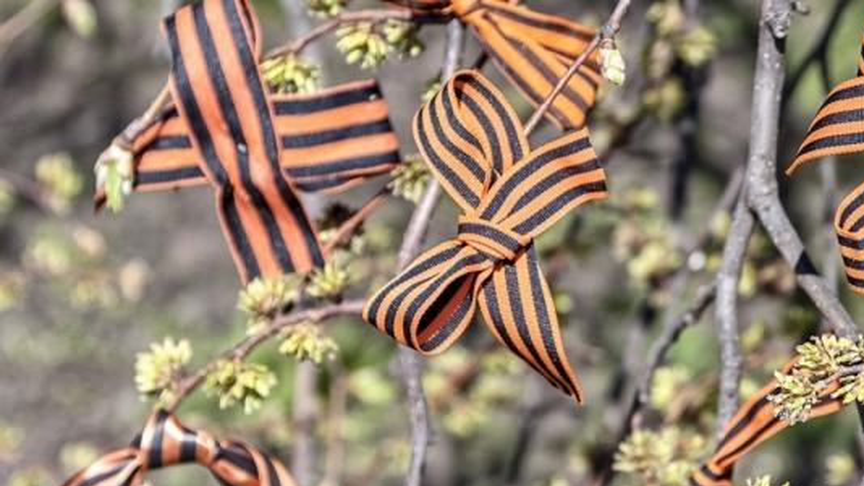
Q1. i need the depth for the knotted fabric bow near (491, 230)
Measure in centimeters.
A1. Measured from the camera, the knotted fabric bow near (491, 230) is 74.6 cm away.

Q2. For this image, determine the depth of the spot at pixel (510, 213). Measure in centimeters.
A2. The camera sees the spot at pixel (510, 213) at a depth of 74.9 cm.

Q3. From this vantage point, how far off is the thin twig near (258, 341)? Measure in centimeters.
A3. From the viewpoint of this photo, the thin twig near (258, 341) is 83.3 cm away.

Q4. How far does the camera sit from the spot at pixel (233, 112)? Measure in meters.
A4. The estimated depth of the spot at pixel (233, 112) from the camera is 0.809 m.

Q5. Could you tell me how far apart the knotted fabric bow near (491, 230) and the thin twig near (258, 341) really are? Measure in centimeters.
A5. The 3D distance between the knotted fabric bow near (491, 230) and the thin twig near (258, 341) comes to 14.3 cm.

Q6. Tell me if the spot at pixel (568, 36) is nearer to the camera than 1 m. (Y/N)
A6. Y

